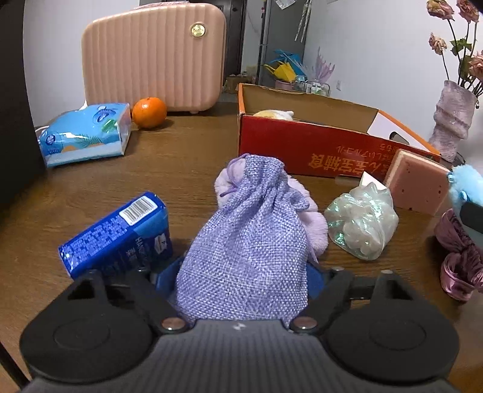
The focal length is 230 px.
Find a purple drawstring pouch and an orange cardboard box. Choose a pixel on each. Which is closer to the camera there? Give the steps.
Purple drawstring pouch: pixel (242, 269), depth ≈ 11.2 cm
Orange cardboard box: pixel (334, 138), depth ≈ 24.2 cm
Comparison: 11.2 < 24.2
Closer: purple drawstring pouch
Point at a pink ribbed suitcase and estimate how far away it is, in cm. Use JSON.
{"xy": [163, 51], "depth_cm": 33.5}
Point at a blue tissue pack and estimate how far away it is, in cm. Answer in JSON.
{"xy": [131, 238], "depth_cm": 11.8}
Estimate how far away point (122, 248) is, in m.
0.11
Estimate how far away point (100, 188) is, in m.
0.23
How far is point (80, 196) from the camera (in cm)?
21.4
